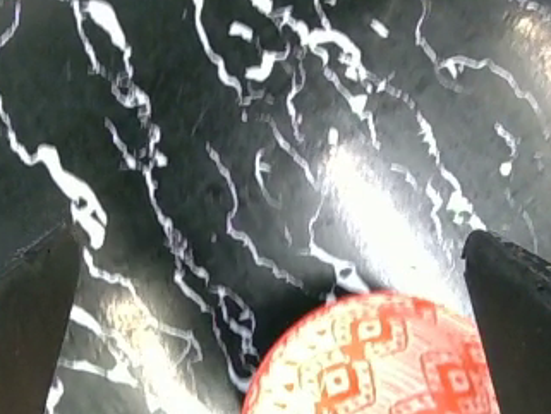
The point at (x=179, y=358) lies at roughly 322 millimeters from the camera.
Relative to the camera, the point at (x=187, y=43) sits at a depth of 320 millimeters.
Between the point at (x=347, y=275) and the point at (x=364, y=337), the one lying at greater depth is the point at (x=347, y=275).
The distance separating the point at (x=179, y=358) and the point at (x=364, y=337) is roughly 92 millimeters.
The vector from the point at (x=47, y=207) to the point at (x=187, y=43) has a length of 102 millimeters.
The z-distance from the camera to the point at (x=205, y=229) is 323 millimeters.
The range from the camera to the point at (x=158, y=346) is 321 millimeters.
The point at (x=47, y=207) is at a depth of 314 millimeters.
